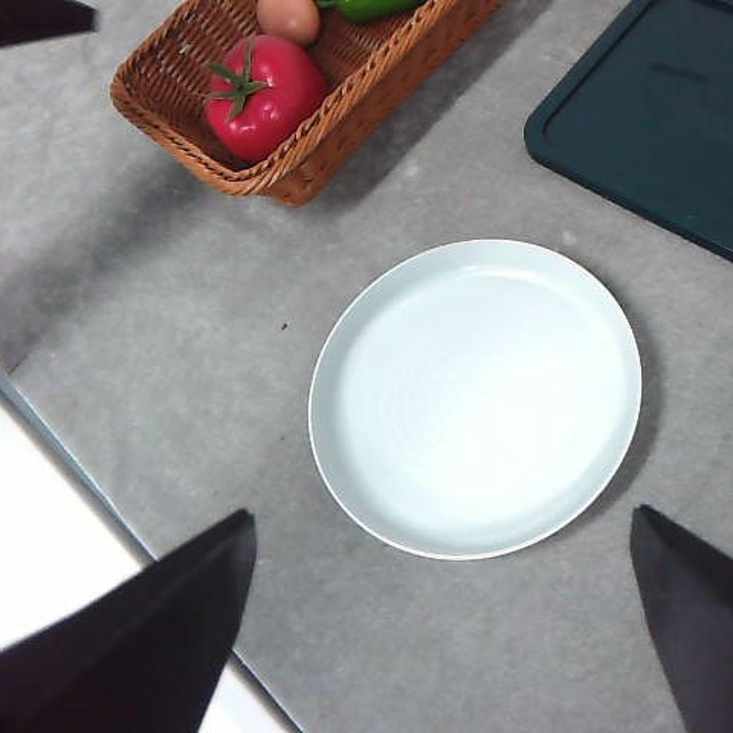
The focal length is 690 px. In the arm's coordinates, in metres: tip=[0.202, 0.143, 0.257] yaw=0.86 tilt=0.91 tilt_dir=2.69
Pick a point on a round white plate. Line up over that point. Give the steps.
Round white plate: pixel (477, 393)
Spot straight below the gripper: (597, 660)
Offset right in the picture: about -0.050 m
Offset up in the picture: about 0.138 m
Picture right, in the arm's axes = (cos(yaw), sin(yaw)) = (cos(0.86), sin(0.86)) = (0.652, 0.758)
Picture up, in the arm's axes = (-sin(yaw), cos(yaw)) = (-0.758, 0.652)
Move = offset right * picture right + offset up * picture up = -0.050 * (0.652, 0.758) + 0.138 * (-0.758, 0.652) = (-0.137, 0.052) m
New position = tip + move = (0.202, 0.143) + (-0.137, 0.052) = (0.065, 0.195) m
Length of the move = sqrt((-0.137)^2 + 0.052^2) = 0.147 m
Lined up before moving (within 0.02 m)? 0.147 >= 0.02, so no
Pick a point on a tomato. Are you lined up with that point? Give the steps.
Tomato: pixel (269, 84)
Spot straight below the gripper: (597, 660)
Offset right in the picture: about -0.167 m
Offset up in the picture: about 0.346 m
Picture right, in the arm's axes = (cos(yaw), sin(yaw)) = (cos(0.86), sin(0.86)) = (0.652, 0.758)
Picture up, in the arm's axes = (-sin(yaw), cos(yaw)) = (-0.758, 0.652)
Move = offset right * picture right + offset up * picture up = -0.167 * (0.652, 0.758) + 0.346 * (-0.758, 0.652) = (-0.371, 0.099) m
New position = tip + move = (0.202, 0.143) + (-0.371, 0.099) = (-0.169, 0.242) m
Length of the move = sqrt((-0.371)^2 + 0.099^2) = 0.384 m
Lined up (within 0.02 m)? 0.384 >= 0.02, so no
